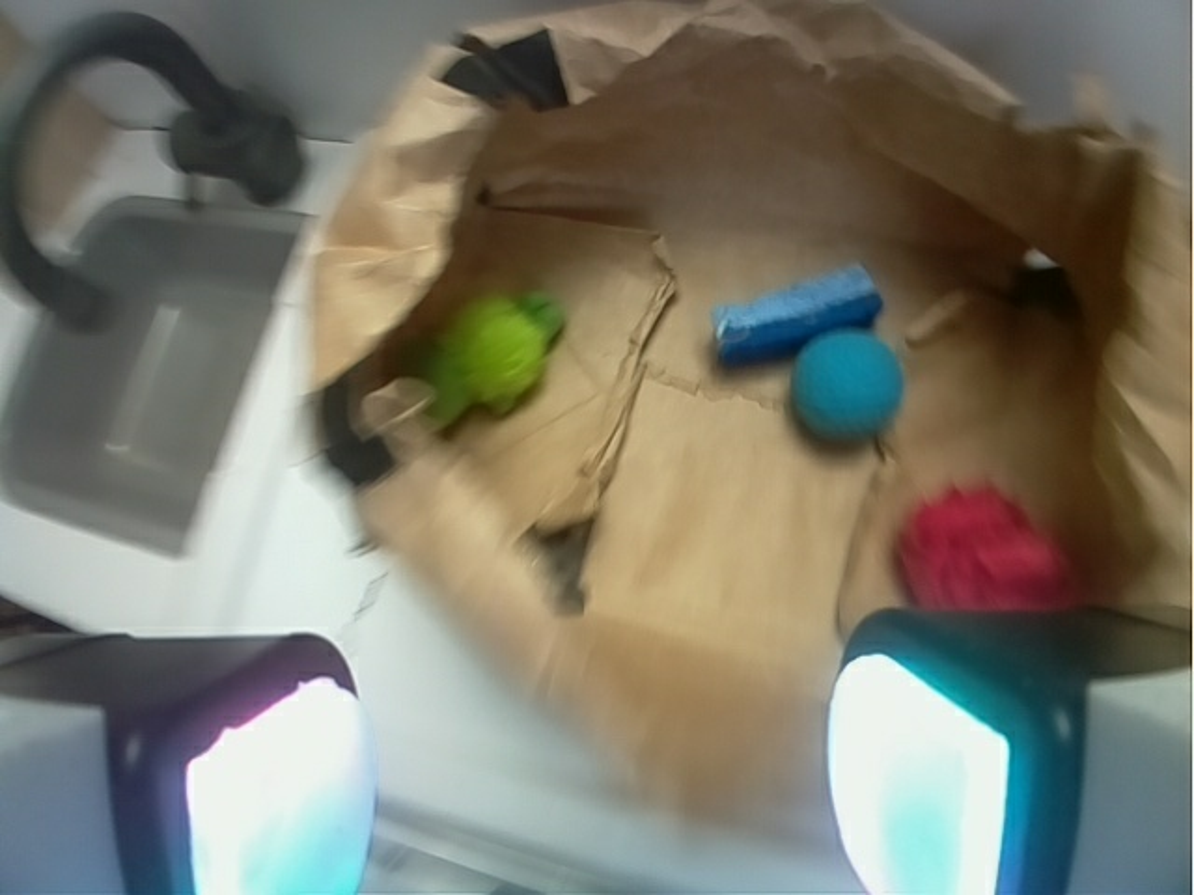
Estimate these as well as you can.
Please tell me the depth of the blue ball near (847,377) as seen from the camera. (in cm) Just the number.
22.1
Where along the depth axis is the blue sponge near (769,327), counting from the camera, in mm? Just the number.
238
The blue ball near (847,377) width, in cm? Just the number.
3.9
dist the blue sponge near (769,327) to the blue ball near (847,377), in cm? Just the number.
3.6
